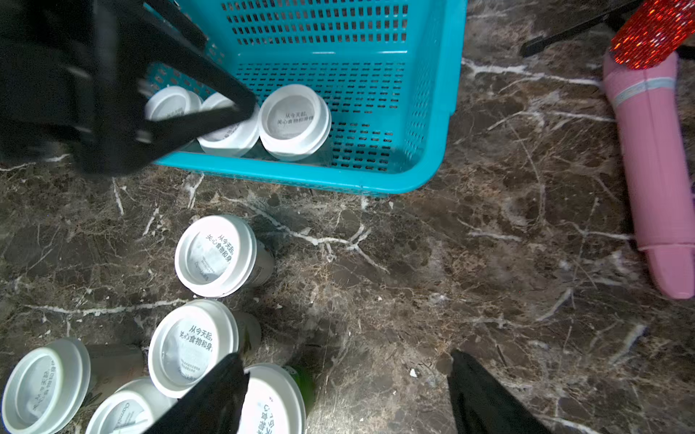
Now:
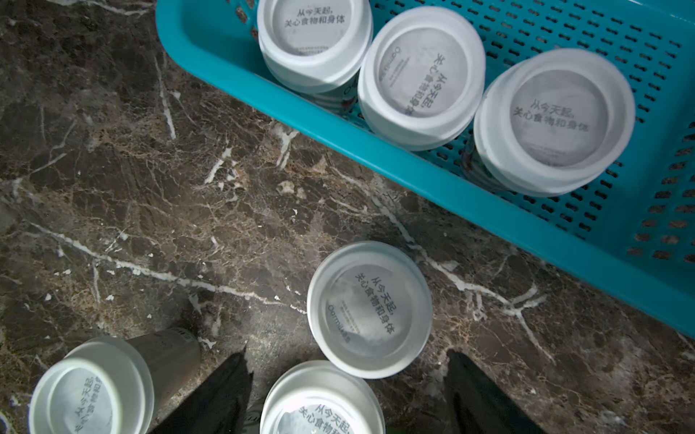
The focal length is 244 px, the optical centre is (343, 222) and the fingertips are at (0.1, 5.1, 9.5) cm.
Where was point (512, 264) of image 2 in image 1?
[344, 216]
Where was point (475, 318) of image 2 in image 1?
[329, 261]
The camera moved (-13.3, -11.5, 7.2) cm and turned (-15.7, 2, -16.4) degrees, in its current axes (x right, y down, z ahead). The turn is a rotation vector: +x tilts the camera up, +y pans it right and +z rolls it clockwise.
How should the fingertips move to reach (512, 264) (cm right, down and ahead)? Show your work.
Same point in image 1: (344, 216)
Lens distortion: small
With the camera's turn undone = (344, 216) rotated by (15.7, -2, 16.4) degrees = (347, 147)
Disparity in x = 347 - 512 = -165 px
Pixels from centre = 347 - 343 = 4 px
Depth = (focal length · move right - pixels from centre · move ahead) / disparity = (244 · (-13.3) - 4 · 7.2) / (-165) = (-3245.2 - 28.8) / (-165) = -3274 / (-165) = 19.8 cm
Right of the camera ≈ 13.7 cm
Down from the camera ≈ 3.1 cm
From the fingertips = (right, down, depth) - fingertips = (13.7, 3.1, 19.8) - (0.1, 5.1, 9.5) = (13.6, -2.0, 10.3) cm
Between the fingers? no
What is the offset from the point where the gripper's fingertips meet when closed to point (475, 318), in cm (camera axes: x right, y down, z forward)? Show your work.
Same point in image 1: (329, 261)
Lens distortion: small
With the camera's turn undone = (329, 261) rotated by (15.7, -2, 16.4) degrees = (320, 188)
Disparity in x = 320 - 475 = -155 px
Pixels from centre = 320 - 343 = -23 px
Depth = (focal length · move right - pixels from centre · move ahead) / disparity = (244 · (-13.3) - (-23) · 7.2) / (-155) = (-3245.2 - (-165.6)) / (-155) = -3079.6 / (-155) = 19.9 cm
Right of the camera ≈ 10.7 cm
Down from the camera ≈ 7.3 cm
From the fingertips = (right, down, depth) - fingertips = (10.7, 7.3, 19.9) - (0.1, 5.1, 9.5) = (10.6, 2.2, 10.4) cm
Between the fingers? no
